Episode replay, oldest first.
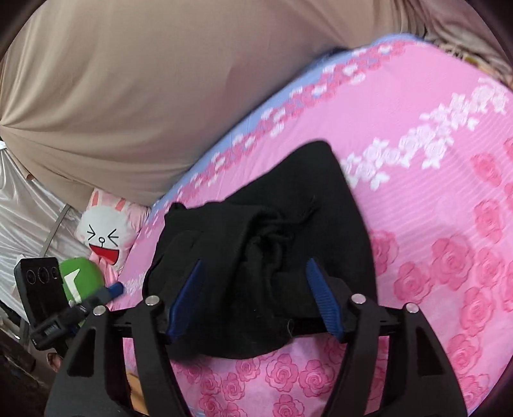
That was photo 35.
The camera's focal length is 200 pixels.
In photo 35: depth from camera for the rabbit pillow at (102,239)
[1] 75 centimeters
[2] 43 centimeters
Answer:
1
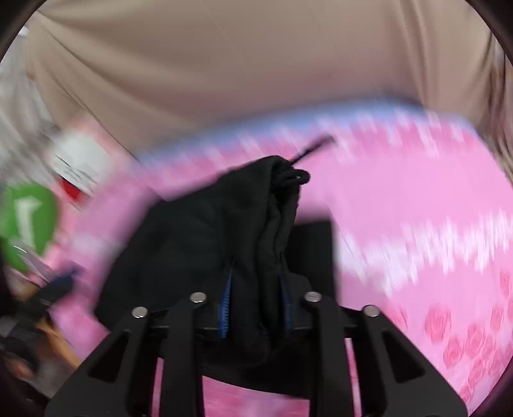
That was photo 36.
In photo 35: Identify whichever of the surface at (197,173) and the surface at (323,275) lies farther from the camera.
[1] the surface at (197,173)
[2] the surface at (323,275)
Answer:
1
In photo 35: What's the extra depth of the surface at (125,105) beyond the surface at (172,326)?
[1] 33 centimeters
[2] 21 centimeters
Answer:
1
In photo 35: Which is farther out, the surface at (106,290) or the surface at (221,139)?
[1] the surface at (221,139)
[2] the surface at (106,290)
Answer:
1
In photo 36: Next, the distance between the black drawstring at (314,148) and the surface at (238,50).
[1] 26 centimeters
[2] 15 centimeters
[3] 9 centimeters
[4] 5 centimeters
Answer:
1
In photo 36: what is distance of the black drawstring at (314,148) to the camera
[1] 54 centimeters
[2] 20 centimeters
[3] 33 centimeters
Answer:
3
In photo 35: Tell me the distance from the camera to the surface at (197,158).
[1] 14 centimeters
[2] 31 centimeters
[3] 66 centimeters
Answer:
3
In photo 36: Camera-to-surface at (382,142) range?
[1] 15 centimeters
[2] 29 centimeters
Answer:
2
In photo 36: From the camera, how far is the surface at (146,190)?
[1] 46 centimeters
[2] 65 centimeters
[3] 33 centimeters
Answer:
1
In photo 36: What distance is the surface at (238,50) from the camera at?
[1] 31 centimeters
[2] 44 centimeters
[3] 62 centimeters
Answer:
1
